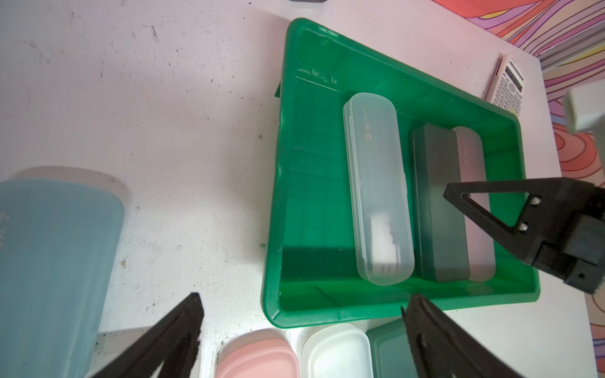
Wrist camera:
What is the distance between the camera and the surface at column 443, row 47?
about 38.6 centimeters
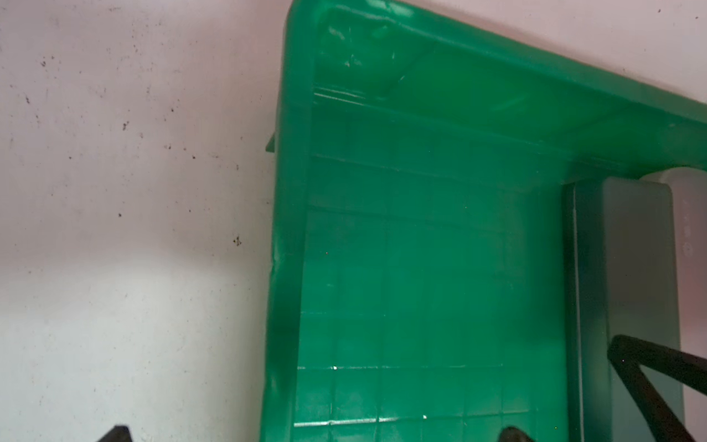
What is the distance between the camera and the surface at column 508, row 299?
about 24.2 centimeters
